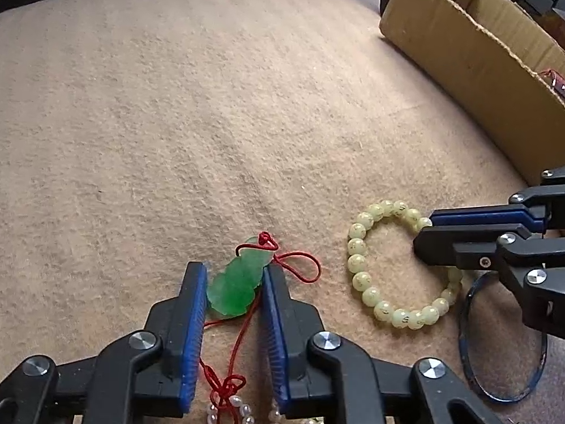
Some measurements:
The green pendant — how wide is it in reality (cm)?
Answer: 1.5 cm.
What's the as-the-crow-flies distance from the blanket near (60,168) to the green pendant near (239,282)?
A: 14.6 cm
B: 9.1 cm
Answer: B
